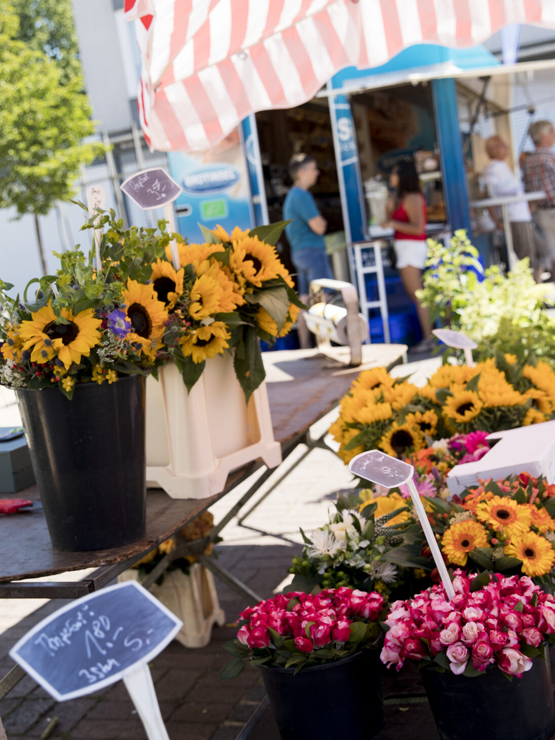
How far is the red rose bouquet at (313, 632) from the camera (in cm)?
167.1
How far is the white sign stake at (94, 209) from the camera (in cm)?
212.9
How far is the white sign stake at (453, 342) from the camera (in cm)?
271.1
